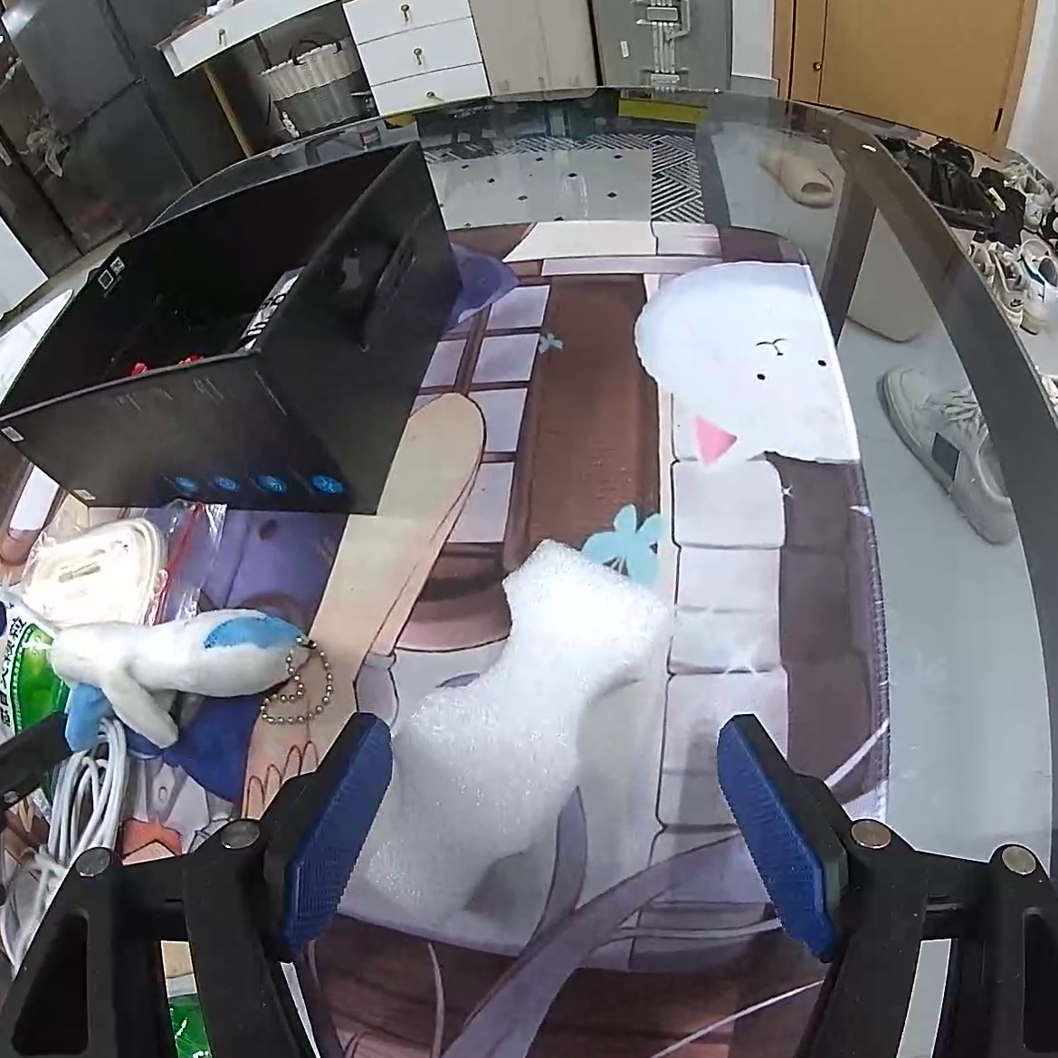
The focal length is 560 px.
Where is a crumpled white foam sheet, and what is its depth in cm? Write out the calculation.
Pixel: (529, 727)
Edges: (428, 694), (578, 781)
Apparent span = √((578 − 428)² + (781 − 694)²) = 173 px
Actual span ≈ 3.9 cm
Distance = focal length × actual span / apparent span = 560 × 3.9 / 173 = 12.6 cm
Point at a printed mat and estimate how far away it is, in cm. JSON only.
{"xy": [727, 590], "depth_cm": 14.6}
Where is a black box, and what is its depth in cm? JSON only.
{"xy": [239, 391], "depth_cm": 11.5}
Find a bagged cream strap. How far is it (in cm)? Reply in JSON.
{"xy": [94, 563], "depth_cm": 15.9}
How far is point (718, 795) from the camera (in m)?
0.125
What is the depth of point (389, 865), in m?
0.114
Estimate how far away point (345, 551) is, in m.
0.166
